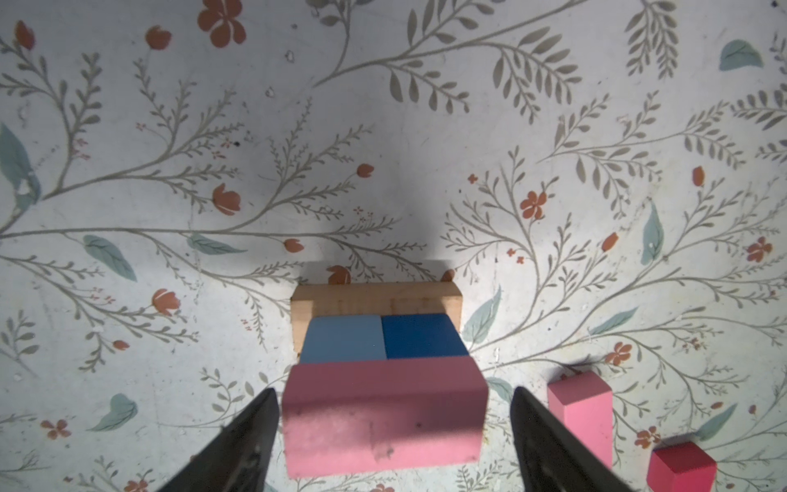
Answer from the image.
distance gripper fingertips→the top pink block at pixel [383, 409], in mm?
16

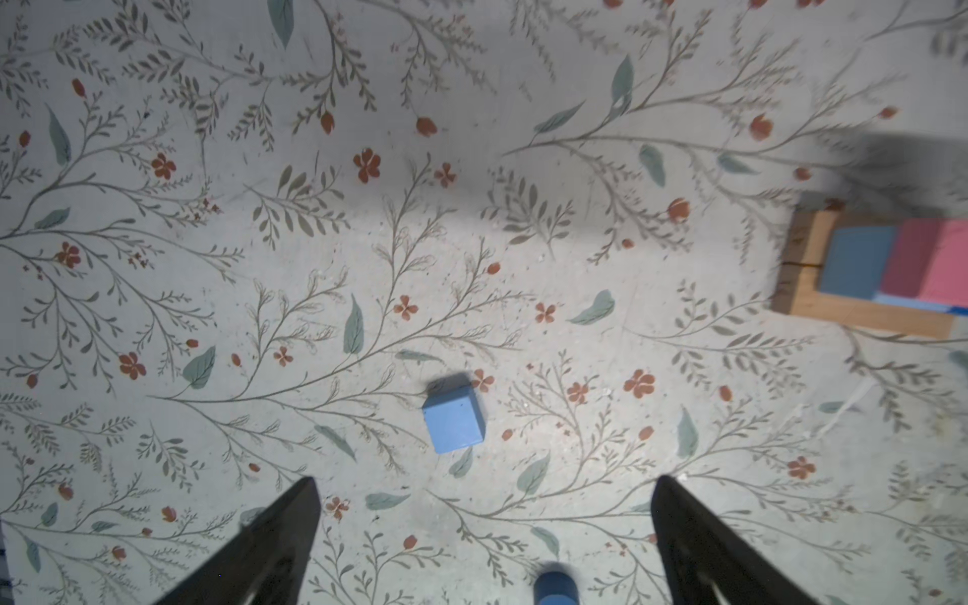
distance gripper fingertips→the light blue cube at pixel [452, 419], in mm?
107

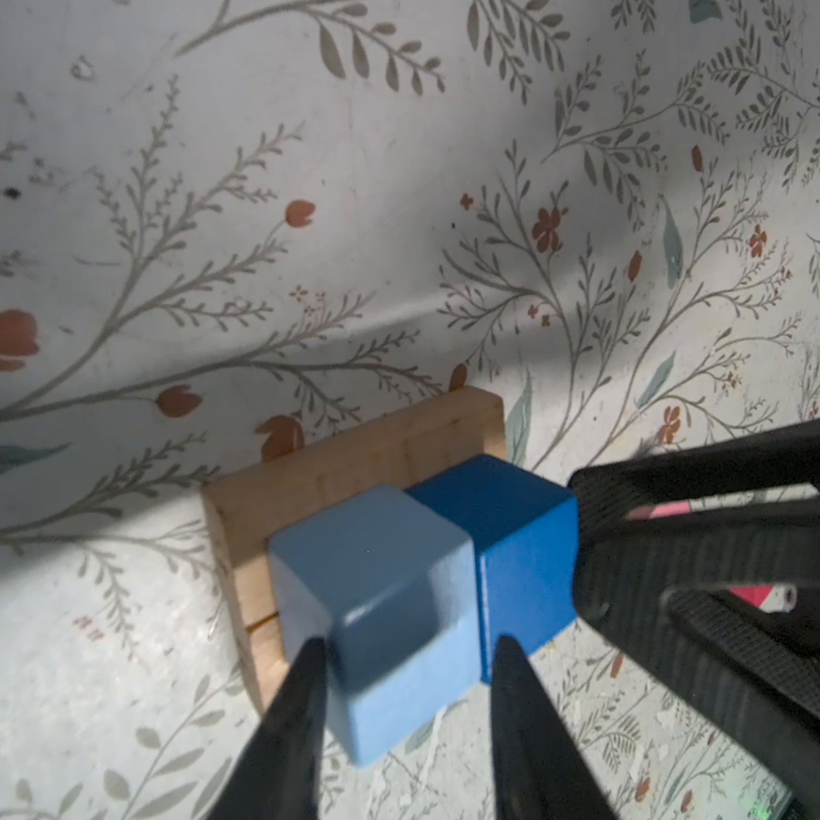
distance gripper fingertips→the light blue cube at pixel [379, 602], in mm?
13

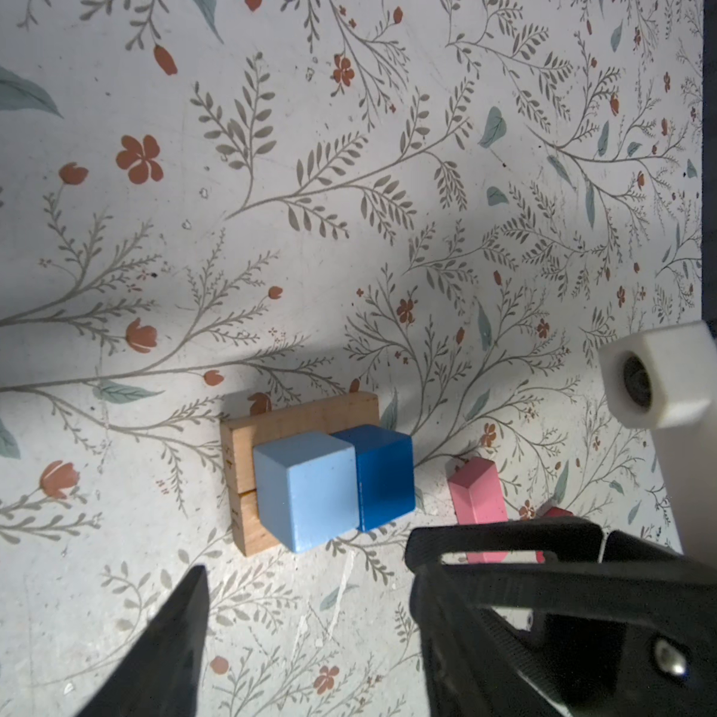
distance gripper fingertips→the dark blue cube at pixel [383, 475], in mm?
72

